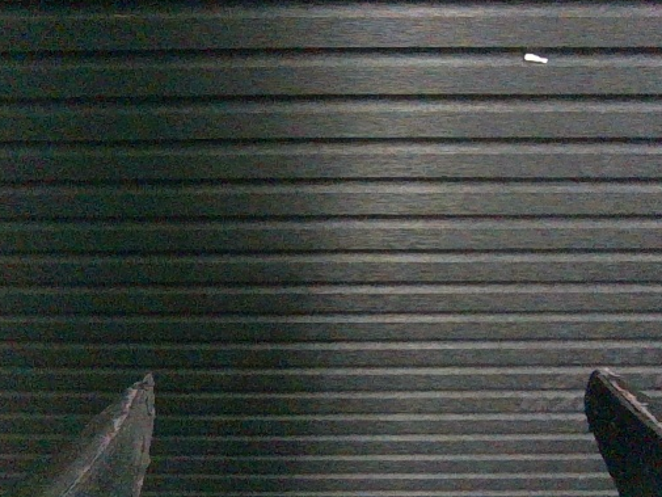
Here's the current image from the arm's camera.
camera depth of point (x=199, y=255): 12.5 inches
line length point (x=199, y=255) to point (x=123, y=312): 2.7 inches
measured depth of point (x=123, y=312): 13.2 inches
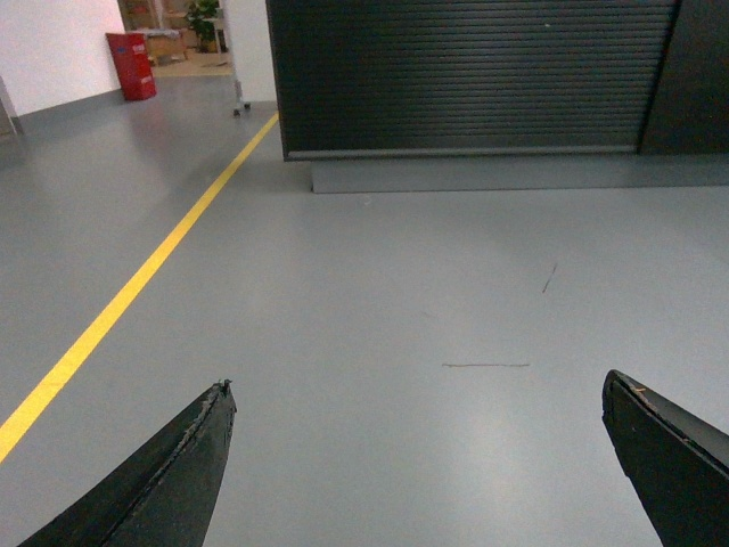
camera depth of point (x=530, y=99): 62.3 inches
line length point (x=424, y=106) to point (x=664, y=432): 64.6 inches
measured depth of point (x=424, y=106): 62.5 inches
